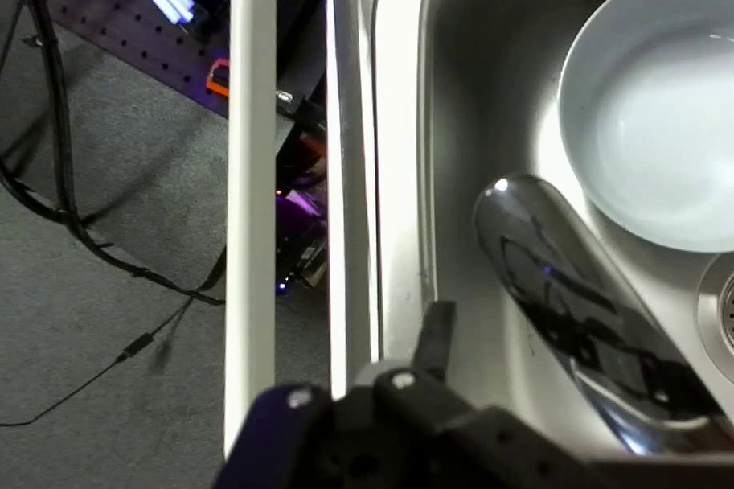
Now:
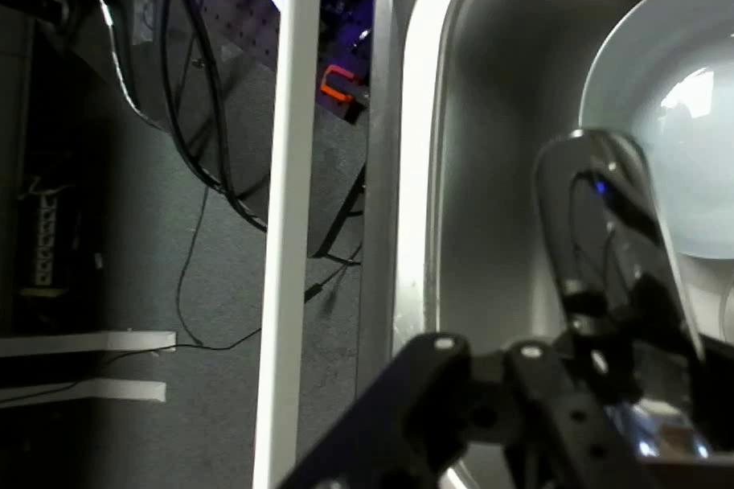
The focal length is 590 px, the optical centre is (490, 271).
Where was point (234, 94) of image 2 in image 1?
[73, 93]
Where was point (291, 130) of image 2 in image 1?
[254, 103]
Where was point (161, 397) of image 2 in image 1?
out of view
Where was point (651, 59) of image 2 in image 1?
[613, 57]
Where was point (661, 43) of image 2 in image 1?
[623, 40]
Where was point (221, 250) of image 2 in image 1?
[7, 302]
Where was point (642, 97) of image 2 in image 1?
[602, 97]
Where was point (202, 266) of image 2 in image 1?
out of view
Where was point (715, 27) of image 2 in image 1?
[673, 28]
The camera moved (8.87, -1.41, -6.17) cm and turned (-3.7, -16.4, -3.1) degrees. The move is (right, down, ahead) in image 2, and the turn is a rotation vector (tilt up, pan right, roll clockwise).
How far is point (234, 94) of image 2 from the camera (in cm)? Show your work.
Match in image 1: (73, 93)
Lens distortion: small
Corrected for the turn = (73, 93) rotated by (3.7, 16.4, 3.1) degrees = (292, 62)
Parallax in x = 292 − 234 = 58 px
Pixels from centre = 292 − 490 = -198 px
Depth = (focal length × move right − pixels from centre × move ahead) / parallax = (590 × 8.87 − (-198) × (-6.17)) / 58 = (5233.3 − 1221.66) / 58 = 4011.64 / 58 = 69.2 cm
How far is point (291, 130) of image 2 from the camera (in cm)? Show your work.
Match in image 1: (254, 103)
Lens distortion: small
Corrected for the turn = (254, 103) rotated by (3.7, 16.4, 3.1) degrees = (441, 66)
Parallax in x = 441 − 291 = 150 px
Pixels from centre = 441 − 490 = -49 px
Depth = (focal length × move right − pixels from centre × move ahead) / parallax = (590 × 8.87 − (-49) × (-6.17)) / 150 = (5233.3 − 302.33) / 150 = 4930.97 / 150 = 32.9 cm
